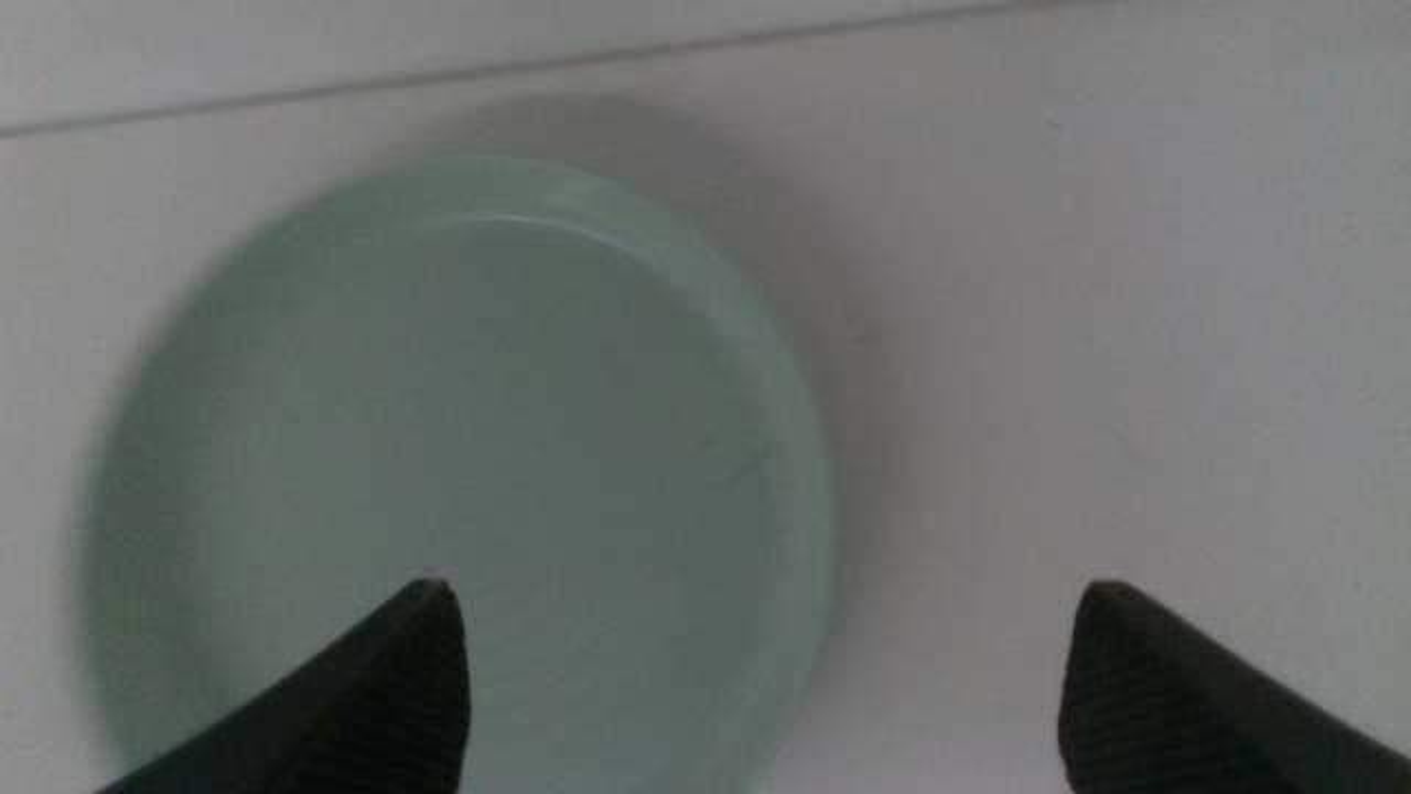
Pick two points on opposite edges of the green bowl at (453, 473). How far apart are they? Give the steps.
True span ≈ 19.2 cm
Edge pixels: (102, 448), (833, 500)
Apparent span = √((833 − 102)² + (500 − 448)²) = 733 px
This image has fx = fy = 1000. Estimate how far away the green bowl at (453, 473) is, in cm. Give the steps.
Depth = focal length × true span ÷ apparent span = 1000 × 19.2 ÷ 733 = 26.2 cm
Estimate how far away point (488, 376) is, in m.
0.262
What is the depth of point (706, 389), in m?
0.257
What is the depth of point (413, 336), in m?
0.265
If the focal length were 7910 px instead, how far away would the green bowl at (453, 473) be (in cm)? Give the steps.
Depth = focal length × true span ÷ apparent span = 7910 × 19.2 ÷ 733 = 207.2 cm
